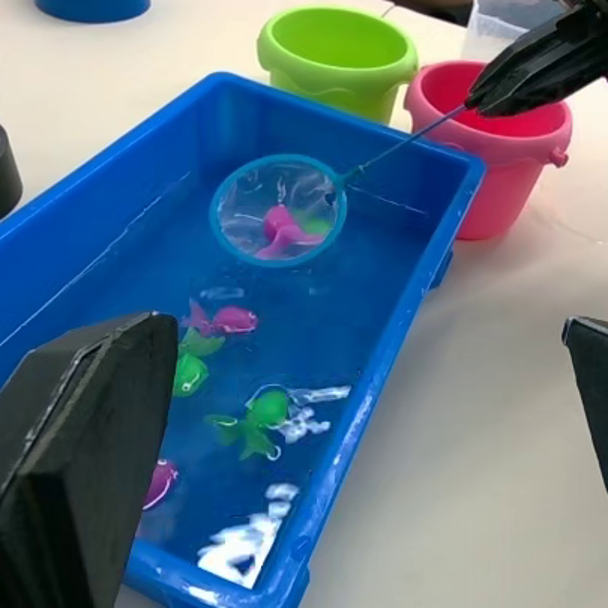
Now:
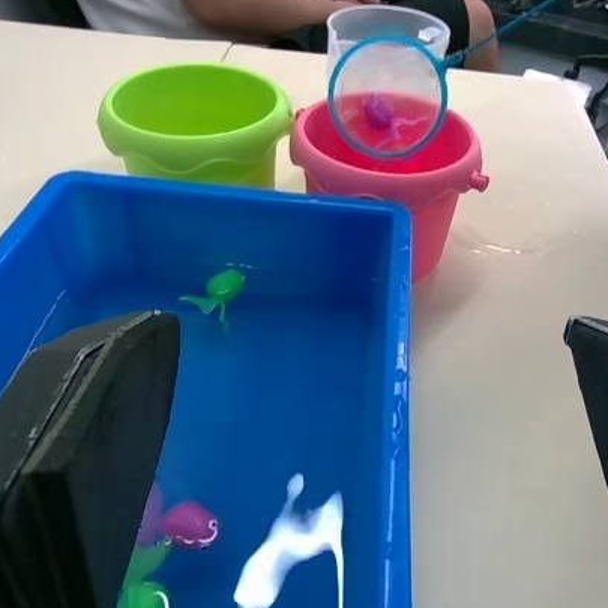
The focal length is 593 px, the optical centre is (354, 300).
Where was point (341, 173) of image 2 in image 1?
[438, 122]
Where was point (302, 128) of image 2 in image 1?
[420, 79]
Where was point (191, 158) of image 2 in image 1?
[321, 83]
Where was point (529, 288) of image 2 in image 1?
[588, 273]
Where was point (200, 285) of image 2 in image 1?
hidden
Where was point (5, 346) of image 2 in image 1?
[143, 189]
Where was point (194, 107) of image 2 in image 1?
[339, 46]
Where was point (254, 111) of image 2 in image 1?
[384, 57]
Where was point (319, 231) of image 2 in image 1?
[406, 166]
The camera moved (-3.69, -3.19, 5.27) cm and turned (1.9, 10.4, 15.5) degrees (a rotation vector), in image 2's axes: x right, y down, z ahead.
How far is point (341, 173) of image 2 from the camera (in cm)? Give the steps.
In image 1: (438, 122)
Lens distortion: small
Without the rotation = (438, 122) rotated by (-1.9, -10.4, -15.5) degrees = (283, 142)
Shift in x = 283 - 341 = -58 px
Pixels from centre = 283 - 354 = -71 px
Depth = (focal length × move right - pixels from centre × move ahead) / shift = (593 × (-3.69) - (-71) × 5.27) / (-58) = (-2188.17 - (-374.17)) / (-58) = -1814 / (-58) = 31.3 cm
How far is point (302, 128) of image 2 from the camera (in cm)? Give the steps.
In image 1: (420, 79)
Lens distortion: small
Without the rotation = (420, 79) rotated by (-1.9, -10.4, -15.5) degrees = (255, 105)
Shift in x = 255 - 302 = -47 px
Pixels from centre = 255 - 354 = -99 px
Depth = (focal length × move right - pixels from centre × move ahead) / shift = (593 × (-3.69) - (-99) × 5.27) / (-47) = (-2188.17 - (-521.73)) / (-47) = -1666.44 / (-47) = 35.5 cm
